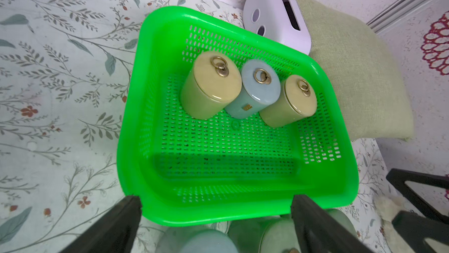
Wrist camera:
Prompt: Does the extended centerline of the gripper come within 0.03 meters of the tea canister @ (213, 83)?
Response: yes

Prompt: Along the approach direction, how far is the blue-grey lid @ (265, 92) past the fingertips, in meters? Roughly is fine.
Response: Around 0.19 meters forward.

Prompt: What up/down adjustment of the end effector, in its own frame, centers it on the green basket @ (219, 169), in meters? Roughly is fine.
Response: Move 0.13 meters down.

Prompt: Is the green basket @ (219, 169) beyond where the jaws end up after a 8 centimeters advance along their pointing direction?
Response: yes

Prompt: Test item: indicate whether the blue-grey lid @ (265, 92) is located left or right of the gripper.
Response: My answer: right.

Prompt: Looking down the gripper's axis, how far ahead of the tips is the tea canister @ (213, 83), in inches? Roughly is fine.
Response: 6 inches or so.

